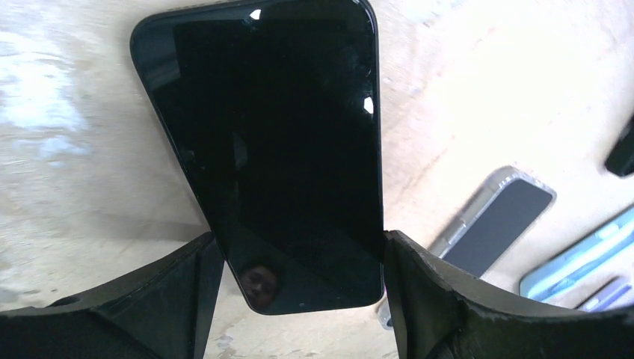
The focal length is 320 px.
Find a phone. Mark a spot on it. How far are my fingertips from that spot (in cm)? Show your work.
Where the fingertips would meet: pixel (304, 237), depth ≈ 14.8 cm
Phone: pixel (258, 69), depth ≈ 9.9 cm
Forward = object depth - fingertip depth = 9.9 - 14.8 = -4.9 cm
Right of the fingertips ≈ -1.2 cm
Down from the fingertips ≈ -6.0 cm
Straight-line distance = √(forward² + right² + down²) = √((-4.9)² + (-1.2)² + (-6.0)²) = 7.8 cm
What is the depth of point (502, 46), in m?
0.143
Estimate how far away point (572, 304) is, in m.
0.470
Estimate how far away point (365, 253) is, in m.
0.146
